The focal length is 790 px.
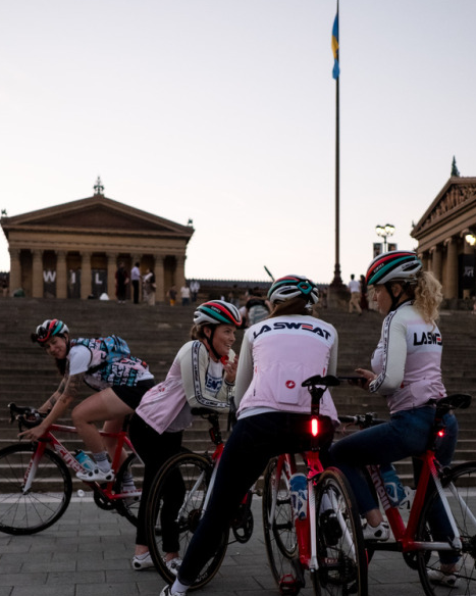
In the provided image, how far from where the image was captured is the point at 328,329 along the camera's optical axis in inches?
155

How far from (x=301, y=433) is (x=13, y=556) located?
2.77 metres

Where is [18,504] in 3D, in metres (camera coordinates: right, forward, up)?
(-1.77, 6.36, -1.67)

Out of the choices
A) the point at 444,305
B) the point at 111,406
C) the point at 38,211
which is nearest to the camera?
the point at 111,406

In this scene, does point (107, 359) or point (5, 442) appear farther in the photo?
point (5, 442)

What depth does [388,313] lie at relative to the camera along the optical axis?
14.1ft

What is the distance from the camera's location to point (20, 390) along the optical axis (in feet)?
38.3

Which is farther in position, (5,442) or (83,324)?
(83,324)

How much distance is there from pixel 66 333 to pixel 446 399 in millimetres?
3326

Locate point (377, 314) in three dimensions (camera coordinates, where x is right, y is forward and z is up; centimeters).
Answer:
(427, 2405, -51)

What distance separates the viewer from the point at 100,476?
589 cm

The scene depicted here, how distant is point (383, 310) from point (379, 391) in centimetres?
54

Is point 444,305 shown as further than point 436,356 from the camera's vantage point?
Yes

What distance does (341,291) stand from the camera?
3168 centimetres

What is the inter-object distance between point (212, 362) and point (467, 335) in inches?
607

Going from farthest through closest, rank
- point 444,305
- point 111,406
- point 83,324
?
point 444,305
point 83,324
point 111,406

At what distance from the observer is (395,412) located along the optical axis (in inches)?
164

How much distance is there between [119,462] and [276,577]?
196cm

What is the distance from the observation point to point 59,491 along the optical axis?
6.36 m

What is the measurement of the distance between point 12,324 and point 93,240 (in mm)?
50848

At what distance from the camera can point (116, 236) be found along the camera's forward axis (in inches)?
2646

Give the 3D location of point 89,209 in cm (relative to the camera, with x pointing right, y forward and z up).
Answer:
(-1267, 6709, 751)

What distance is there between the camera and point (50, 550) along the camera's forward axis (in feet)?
18.7
